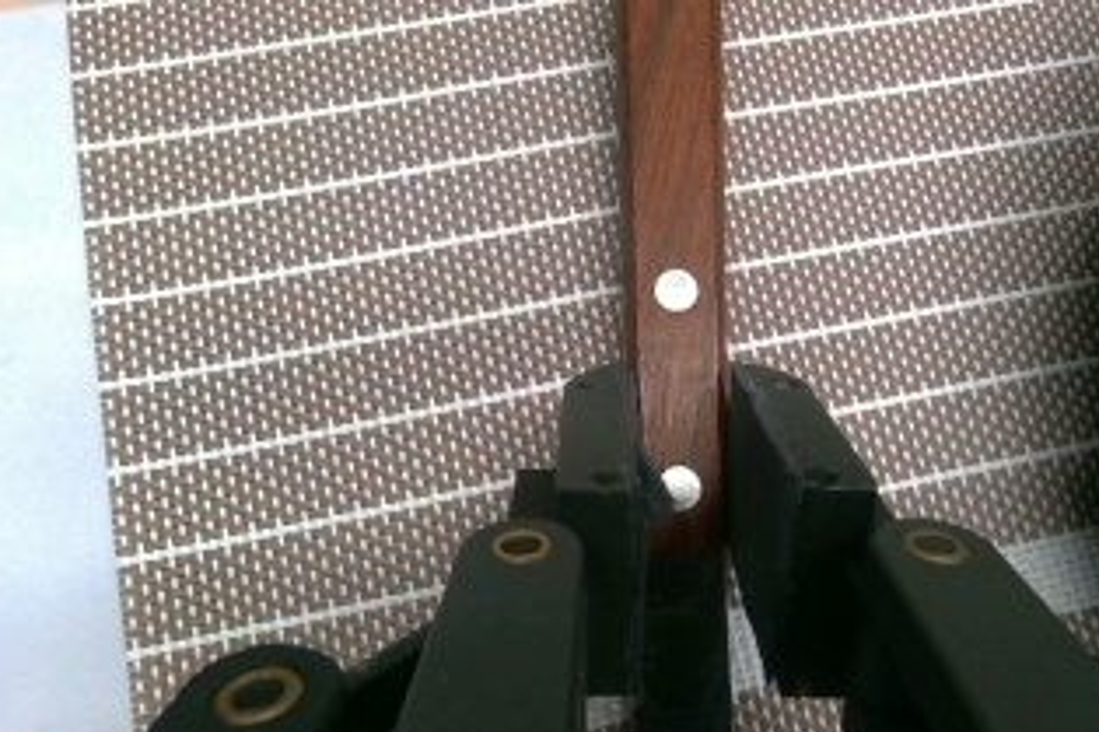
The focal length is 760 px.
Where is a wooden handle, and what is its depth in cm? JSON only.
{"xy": [687, 358], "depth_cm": 9.5}
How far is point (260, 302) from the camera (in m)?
0.114
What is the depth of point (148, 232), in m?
0.115
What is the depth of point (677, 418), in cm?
9.4
